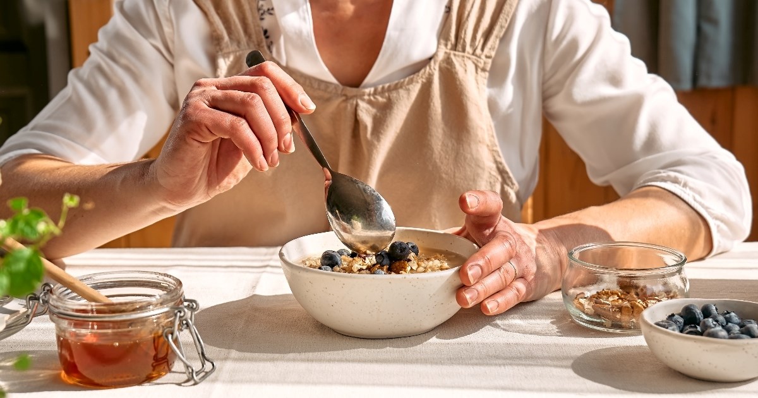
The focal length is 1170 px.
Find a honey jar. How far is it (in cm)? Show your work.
Location: (124, 330)
Opposite edges: (56, 328), (197, 333)
Size in the image = √((197 - 56)² + (333 - 328)²) = 141 px
True size ≈ 9.5 cm
Depth = focal length · true size / size in the image = 1170 · 9.5 / 141 = 78.8 cm
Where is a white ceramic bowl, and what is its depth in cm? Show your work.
Location: (376, 291)
Opposite edges: (289, 285), (459, 287)
Size in the image = √((459 - 289)² + (287 - 285)²) = 170 px
True size ≈ 12.5 cm
Depth = focal length · true size / size in the image = 1170 · 12.5 / 170 = 86.0 cm
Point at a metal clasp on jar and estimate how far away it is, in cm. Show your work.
Location: (199, 345)
Opposite edges: (182, 298), (199, 382)
Size in the image = √((199 - 182)² + (382 - 298)²) = 86 px
True size ≈ 5.9 cm
Depth = focal length · true size / size in the image = 1170 · 5.9 / 86 = 80.3 cm
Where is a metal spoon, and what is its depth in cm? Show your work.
Location: (346, 197)
Opposite edges: (249, 53), (381, 249)
Size in the image = √((381 - 249)² + (249 - 53)²) = 236 px
True size ≈ 19.4 cm
Depth = focal length · true size / size in the image = 1170 · 19.4 / 236 = 96.2 cm
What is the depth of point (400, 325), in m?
0.867
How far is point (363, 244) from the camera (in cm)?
95.9
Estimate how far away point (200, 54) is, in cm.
127.5
